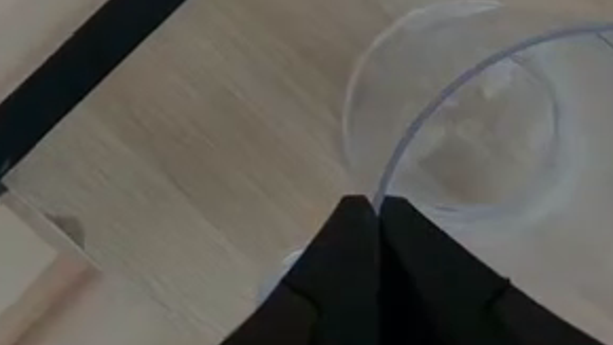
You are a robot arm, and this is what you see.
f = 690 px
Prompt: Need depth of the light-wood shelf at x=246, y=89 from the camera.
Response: 7.1 inches.

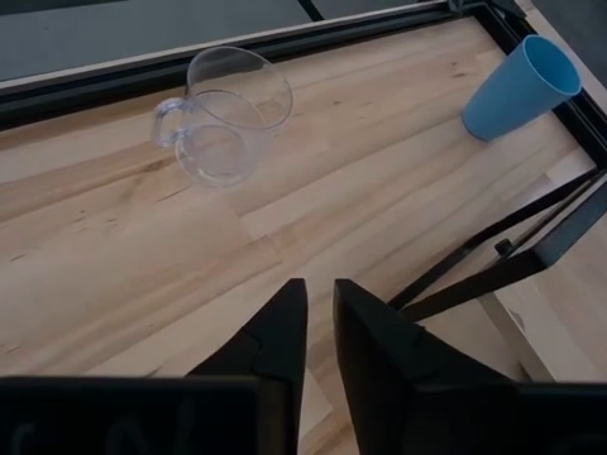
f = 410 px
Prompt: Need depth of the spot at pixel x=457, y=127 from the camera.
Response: 19.3 inches.

